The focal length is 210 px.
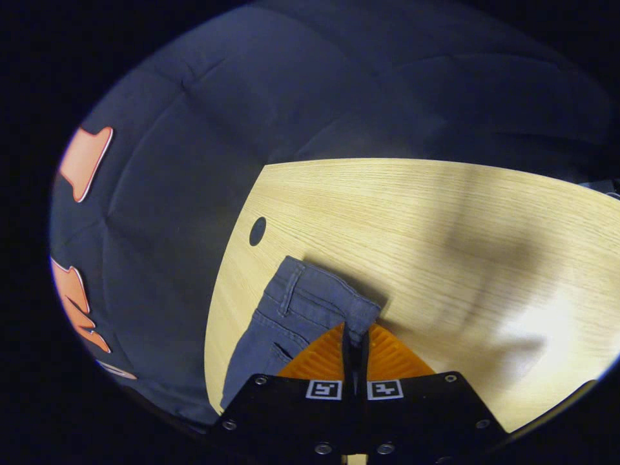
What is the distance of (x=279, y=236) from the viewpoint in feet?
0.90

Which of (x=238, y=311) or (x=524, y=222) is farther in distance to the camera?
(x=238, y=311)

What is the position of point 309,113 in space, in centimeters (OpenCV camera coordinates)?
(-1.7, -31.6, 41.5)

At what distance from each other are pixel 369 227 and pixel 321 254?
0.190 feet

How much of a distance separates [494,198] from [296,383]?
16.1 cm

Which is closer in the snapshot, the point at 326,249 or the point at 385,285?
the point at 385,285

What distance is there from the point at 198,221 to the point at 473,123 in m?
0.71

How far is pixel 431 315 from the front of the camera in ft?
0.33

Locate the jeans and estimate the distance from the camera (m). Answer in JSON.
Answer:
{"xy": [299, 309], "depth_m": 0.162}

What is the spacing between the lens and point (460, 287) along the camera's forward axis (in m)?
0.09

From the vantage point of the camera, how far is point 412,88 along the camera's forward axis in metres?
0.31

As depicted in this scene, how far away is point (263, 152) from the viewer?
44.9 cm

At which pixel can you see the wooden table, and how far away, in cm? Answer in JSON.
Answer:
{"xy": [454, 245], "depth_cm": 10.5}

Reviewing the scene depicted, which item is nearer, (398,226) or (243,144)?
(398,226)

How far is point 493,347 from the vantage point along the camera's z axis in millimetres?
61

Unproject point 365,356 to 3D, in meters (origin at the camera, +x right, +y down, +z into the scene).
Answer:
(0.025, 0.074, 0.087)

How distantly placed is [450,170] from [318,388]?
0.17 meters

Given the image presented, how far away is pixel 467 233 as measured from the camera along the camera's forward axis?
100 mm

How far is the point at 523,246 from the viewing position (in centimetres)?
6.9
